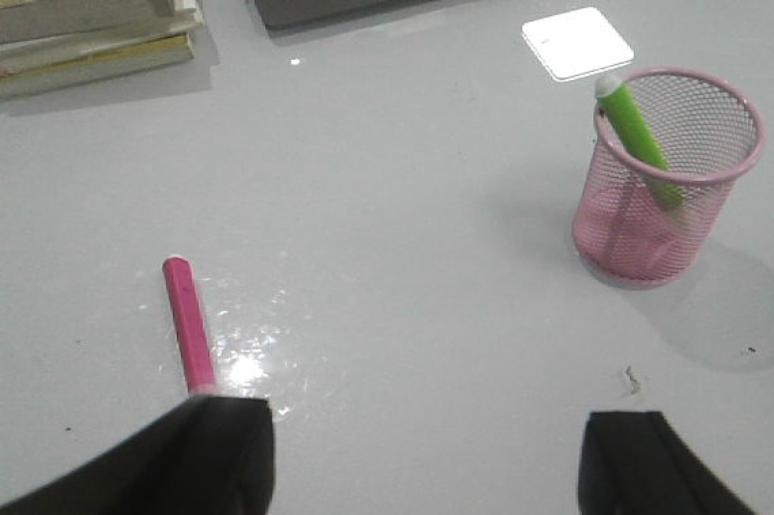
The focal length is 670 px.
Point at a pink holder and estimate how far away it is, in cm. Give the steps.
Location: (709, 129)
Edges: (598, 136), (718, 211)
Apparent span = √((718 − 598)² + (211 − 136)²) = 142 px
Physical span ≈ 7.8 cm
Distance from the camera = focal length × physical span / apparent span = 670 × 7.8 / 142 = 36.8 cm
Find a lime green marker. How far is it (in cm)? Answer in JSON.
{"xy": [615, 98], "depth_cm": 34.7}
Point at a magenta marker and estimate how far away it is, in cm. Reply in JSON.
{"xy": [177, 268], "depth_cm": 40.9}
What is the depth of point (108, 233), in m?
0.44
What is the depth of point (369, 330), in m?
0.40
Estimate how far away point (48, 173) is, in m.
0.47
